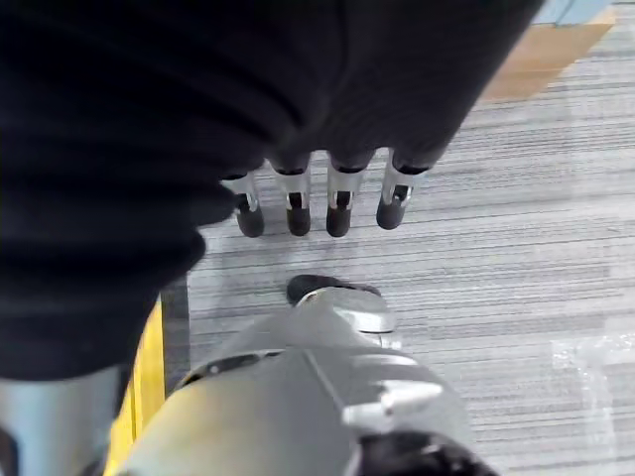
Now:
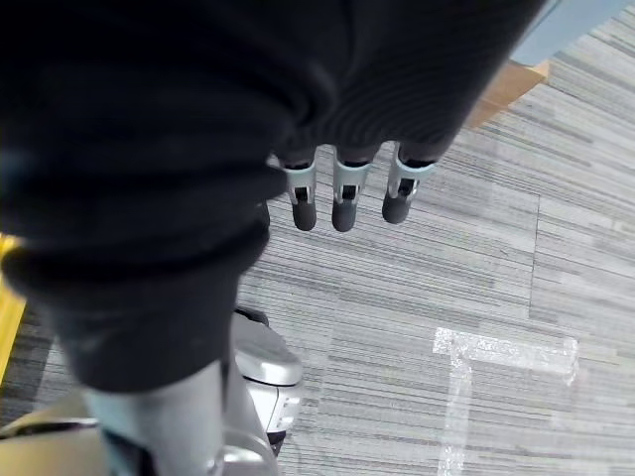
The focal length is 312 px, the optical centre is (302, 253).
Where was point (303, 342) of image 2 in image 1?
hidden
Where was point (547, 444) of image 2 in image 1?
out of view
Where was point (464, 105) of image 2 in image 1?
on the gripper
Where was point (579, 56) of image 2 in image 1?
out of view
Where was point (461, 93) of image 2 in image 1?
on the gripper
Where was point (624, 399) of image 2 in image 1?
out of view
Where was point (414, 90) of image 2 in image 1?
on the gripper
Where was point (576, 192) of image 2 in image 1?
out of view
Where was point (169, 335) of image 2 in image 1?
on the gripper
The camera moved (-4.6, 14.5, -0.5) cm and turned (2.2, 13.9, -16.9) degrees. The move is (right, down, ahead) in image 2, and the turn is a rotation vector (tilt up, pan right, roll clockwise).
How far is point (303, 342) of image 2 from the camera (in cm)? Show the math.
Match in image 1: hidden, so can't triangulate
Depth by eye: about 65.5 cm
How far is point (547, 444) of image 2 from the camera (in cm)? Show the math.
Match in image 1: out of view, so can't triangulate
Depth by eye: about 76.4 cm
